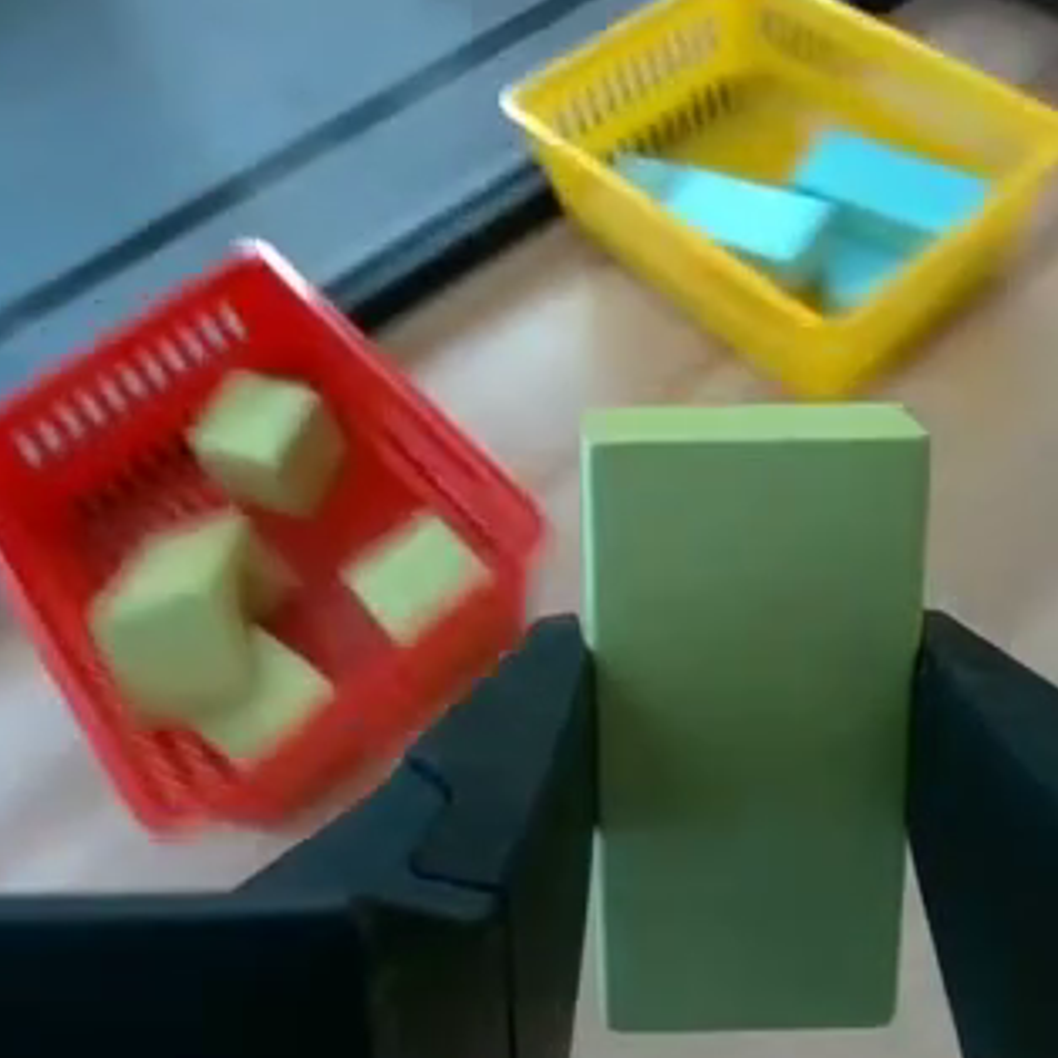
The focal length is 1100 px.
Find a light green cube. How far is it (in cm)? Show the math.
Location: (291, 689)
Edge pixels: (226, 756), (299, 655)
Apparent span = √((299 − 226)² + (756 − 655)²) = 125 px
Real span ≈ 3.0 cm
Depth = focal length × real span / apparent span = 1100 × 3.0 / 125 = 26.4 cm
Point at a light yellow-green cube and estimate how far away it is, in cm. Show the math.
Location: (264, 436)
Edge pixels: (204, 408), (334, 472)
Apparent span = √((334 − 204)² + (472 − 408)²) = 145 px
Real span ≈ 4.3 cm
Depth = focal length × real span / apparent span = 1100 × 4.3 / 145 = 32.6 cm
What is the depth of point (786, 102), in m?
0.416
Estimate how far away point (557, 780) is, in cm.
7.9
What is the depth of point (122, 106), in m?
2.040
